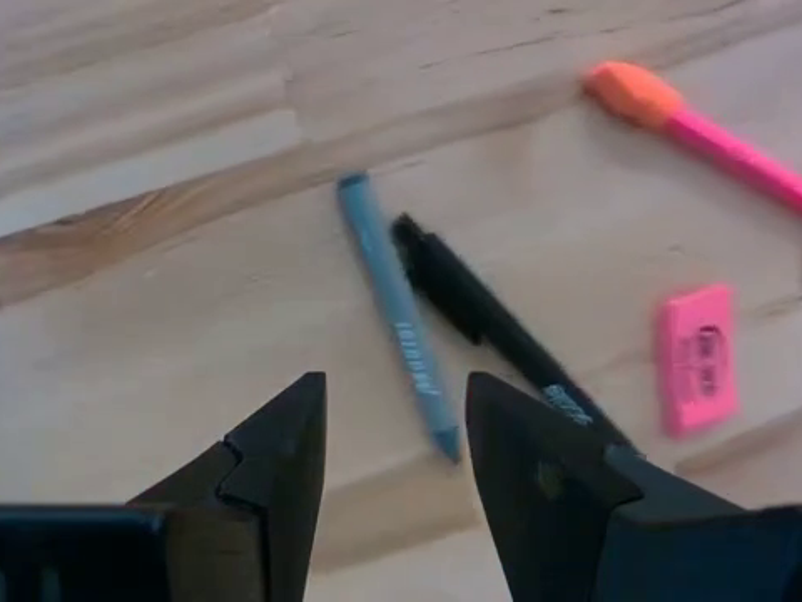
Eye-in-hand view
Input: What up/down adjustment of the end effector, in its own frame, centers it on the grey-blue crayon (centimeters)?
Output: up by 0.1
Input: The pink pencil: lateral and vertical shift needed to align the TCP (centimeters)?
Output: right by 10.6, up by 4.3
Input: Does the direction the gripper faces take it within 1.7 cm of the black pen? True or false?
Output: False
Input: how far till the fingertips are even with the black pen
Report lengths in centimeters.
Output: 4.5
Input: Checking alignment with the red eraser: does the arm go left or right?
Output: right
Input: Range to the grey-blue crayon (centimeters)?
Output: 14.7
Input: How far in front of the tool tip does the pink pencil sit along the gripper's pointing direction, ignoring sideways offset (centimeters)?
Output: 6.6
